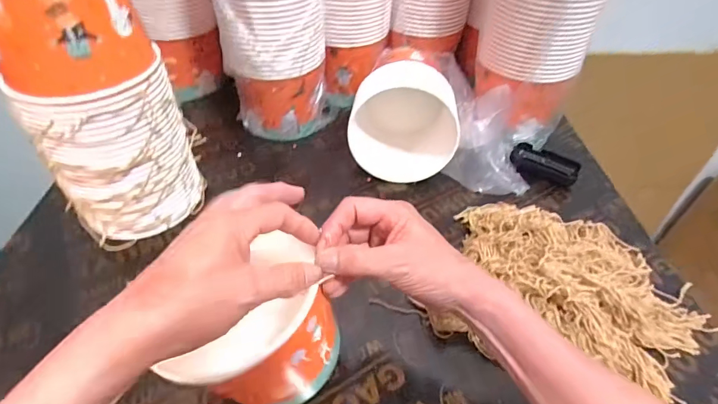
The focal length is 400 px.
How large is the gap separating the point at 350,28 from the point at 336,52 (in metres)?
0.051

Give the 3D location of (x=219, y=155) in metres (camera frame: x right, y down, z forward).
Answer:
(-0.239, -0.080, 0.693)

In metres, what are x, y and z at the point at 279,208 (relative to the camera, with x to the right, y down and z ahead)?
(-0.062, 0.005, 0.315)

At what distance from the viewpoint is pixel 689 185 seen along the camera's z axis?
1347 millimetres

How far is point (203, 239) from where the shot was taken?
26.2 centimetres

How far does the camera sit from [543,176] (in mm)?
664

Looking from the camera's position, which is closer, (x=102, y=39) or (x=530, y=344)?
(x=530, y=344)

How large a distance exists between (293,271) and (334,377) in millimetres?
186

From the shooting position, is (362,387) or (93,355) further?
(362,387)

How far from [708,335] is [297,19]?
2.176 feet

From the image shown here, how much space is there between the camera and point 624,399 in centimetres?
29.9

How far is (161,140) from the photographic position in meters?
0.507

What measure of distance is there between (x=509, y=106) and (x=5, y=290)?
2.451 feet

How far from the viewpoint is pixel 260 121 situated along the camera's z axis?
70.9cm

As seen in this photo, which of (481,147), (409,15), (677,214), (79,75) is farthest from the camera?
(677,214)

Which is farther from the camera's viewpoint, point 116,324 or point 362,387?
point 362,387

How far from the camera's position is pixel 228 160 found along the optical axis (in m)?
0.681

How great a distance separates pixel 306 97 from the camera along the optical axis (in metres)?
0.687

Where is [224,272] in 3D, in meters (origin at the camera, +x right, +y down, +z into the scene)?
(-0.087, 0.045, 0.258)

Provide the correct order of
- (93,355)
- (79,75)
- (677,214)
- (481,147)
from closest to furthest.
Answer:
(93,355) → (79,75) → (481,147) → (677,214)

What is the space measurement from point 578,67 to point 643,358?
43.1cm

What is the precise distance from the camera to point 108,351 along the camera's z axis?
0.212 metres

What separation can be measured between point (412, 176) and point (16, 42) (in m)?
0.493
